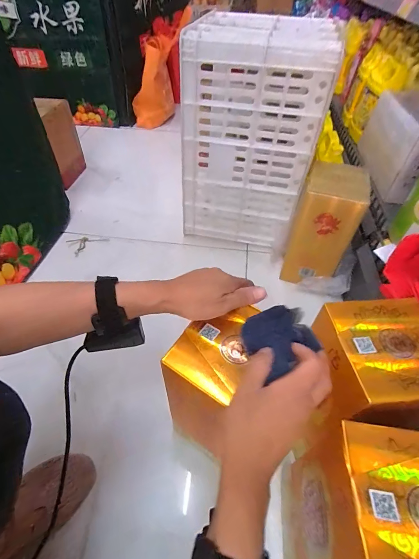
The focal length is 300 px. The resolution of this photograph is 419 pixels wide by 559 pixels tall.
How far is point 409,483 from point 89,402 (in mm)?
542

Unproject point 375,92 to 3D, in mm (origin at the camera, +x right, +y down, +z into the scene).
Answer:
(506, -575, 930)

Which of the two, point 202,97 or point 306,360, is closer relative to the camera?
point 306,360

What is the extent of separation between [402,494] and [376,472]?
0.075ft

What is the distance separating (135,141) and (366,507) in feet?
5.42

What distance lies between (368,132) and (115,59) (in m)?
1.20

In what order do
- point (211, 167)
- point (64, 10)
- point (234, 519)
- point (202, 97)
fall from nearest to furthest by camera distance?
point (234, 519), point (202, 97), point (211, 167), point (64, 10)

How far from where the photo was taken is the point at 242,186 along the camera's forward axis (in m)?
0.79

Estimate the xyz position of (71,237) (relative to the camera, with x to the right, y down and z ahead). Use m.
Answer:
(-0.435, -0.133, 0.913)

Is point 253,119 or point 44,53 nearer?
point 253,119

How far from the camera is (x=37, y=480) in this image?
0.47 metres

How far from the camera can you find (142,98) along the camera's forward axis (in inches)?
59.96

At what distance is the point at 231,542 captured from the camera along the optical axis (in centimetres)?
22.6

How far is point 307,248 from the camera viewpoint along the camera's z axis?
75.2 cm

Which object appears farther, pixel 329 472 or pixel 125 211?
pixel 125 211

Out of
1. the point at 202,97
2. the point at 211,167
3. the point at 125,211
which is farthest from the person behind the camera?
the point at 125,211

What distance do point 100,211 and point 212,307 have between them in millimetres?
838

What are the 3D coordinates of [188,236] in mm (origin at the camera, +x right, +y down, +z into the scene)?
(-68, -136, 929)

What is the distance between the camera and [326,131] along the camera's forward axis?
1008 millimetres

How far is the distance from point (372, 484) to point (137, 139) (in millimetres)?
1644

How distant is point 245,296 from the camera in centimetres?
36.2

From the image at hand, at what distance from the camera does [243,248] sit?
0.93 m

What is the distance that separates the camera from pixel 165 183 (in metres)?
1.17
